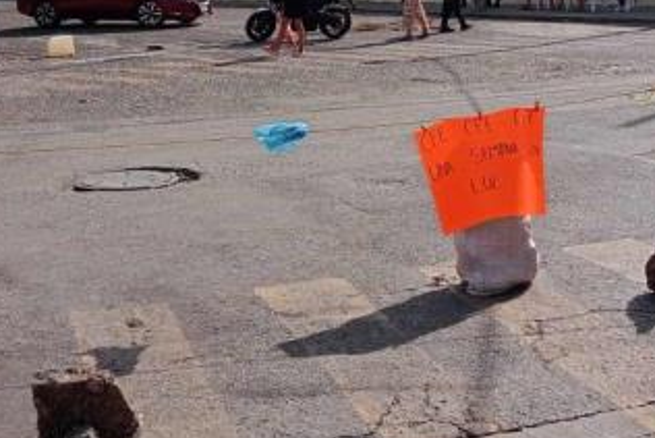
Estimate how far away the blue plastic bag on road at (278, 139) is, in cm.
716.8
